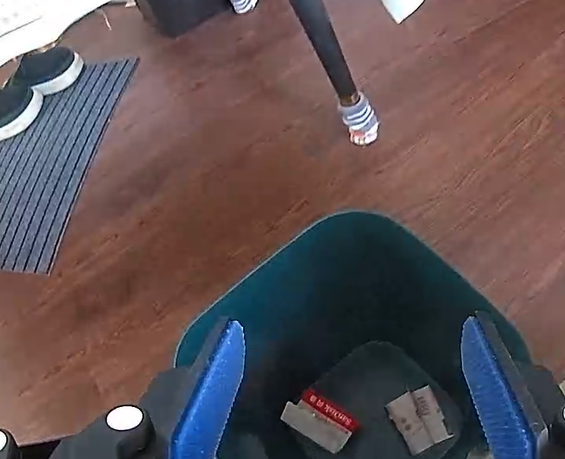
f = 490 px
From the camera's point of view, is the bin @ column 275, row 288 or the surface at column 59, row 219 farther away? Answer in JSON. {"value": "surface at column 59, row 219"}
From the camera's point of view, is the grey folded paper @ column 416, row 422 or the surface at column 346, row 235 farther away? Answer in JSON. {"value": "grey folded paper @ column 416, row 422"}
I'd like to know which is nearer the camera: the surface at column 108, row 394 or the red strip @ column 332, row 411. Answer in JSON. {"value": "red strip @ column 332, row 411"}
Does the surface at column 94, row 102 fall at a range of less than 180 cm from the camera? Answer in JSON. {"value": true}
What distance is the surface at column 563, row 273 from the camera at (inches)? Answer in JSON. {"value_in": 23.3}
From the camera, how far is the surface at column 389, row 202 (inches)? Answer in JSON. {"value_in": 28.4}
